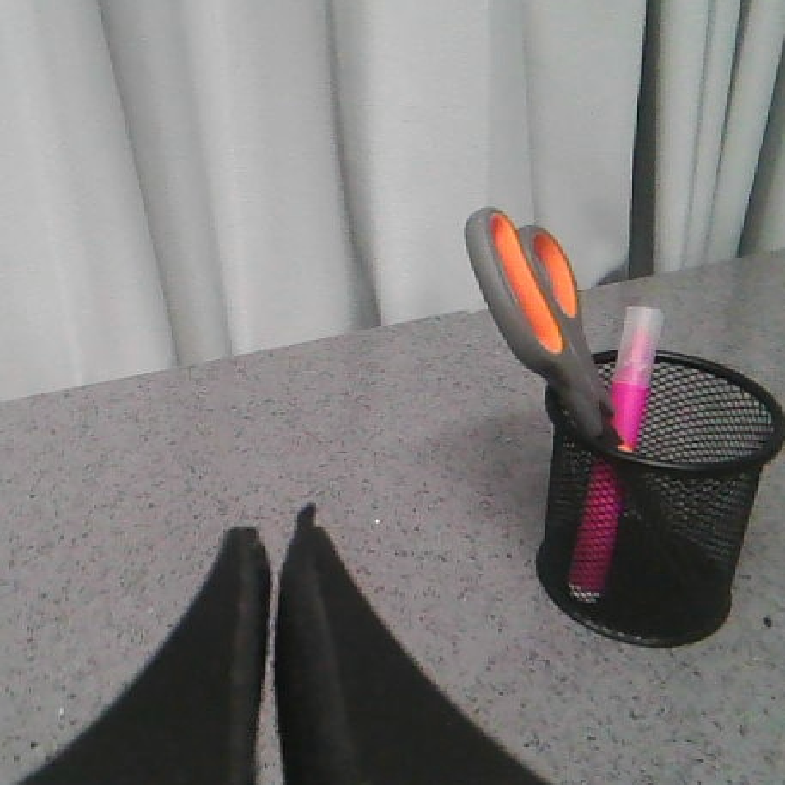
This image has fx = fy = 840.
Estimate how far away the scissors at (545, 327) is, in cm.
34.4
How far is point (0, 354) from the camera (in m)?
0.576
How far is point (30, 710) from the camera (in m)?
0.351
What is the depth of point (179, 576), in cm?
41.3
